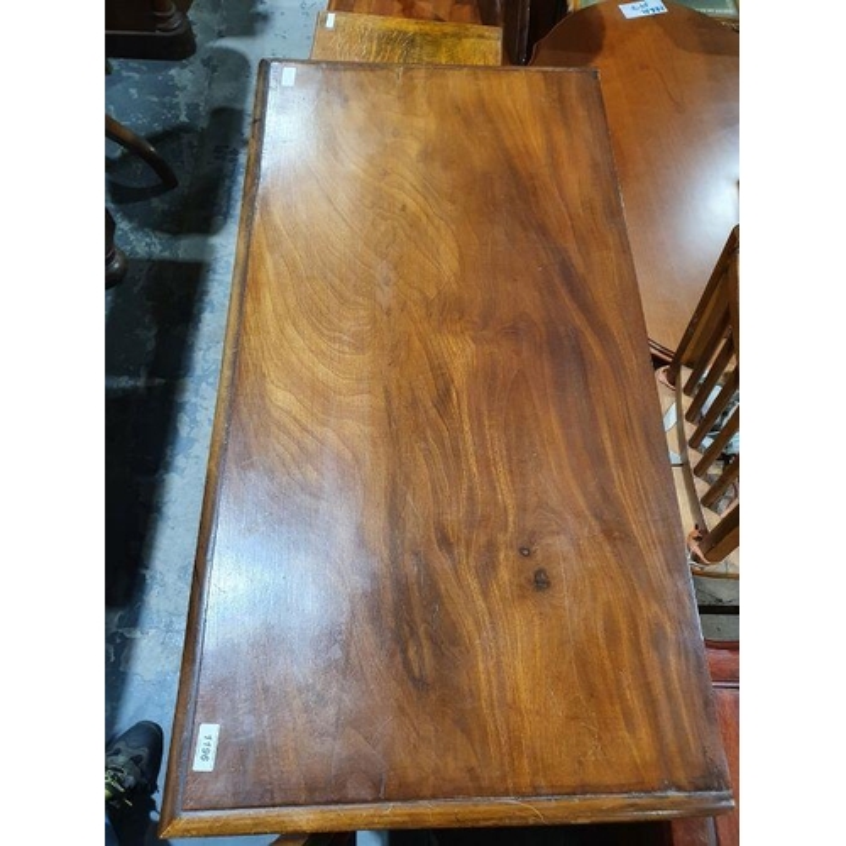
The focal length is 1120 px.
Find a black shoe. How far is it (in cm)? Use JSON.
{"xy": [132, 775], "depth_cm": 174.8}
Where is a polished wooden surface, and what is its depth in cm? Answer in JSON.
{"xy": [439, 481], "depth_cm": 132.1}
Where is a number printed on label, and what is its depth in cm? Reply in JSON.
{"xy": [207, 747], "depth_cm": 117.7}
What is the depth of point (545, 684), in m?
1.213
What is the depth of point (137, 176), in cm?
248.1
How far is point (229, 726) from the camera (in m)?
1.188
